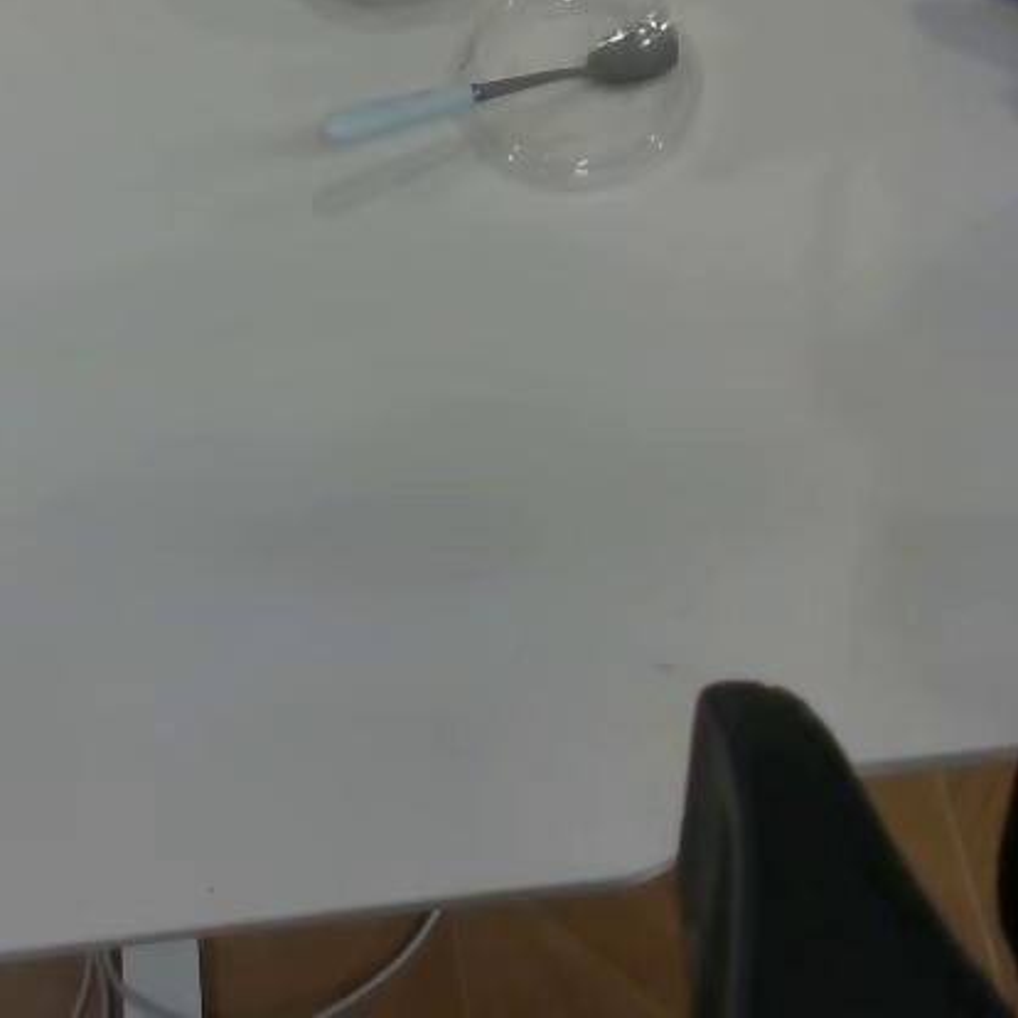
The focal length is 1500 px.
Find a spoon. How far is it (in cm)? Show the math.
Position in the image: (638, 52)
Opposite edges: (338, 144), (676, 39)
Span in the image = sqrt((676 - 338)^2 + (144 - 39)^2) = 354 px
Actual span ≈ 13.1 cm
Distance = focal length * actual span / span in the image = 1500 * 13.1 / 354 = 55.5 cm
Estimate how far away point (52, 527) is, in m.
0.502
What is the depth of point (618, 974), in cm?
123.8
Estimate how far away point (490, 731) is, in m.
0.459
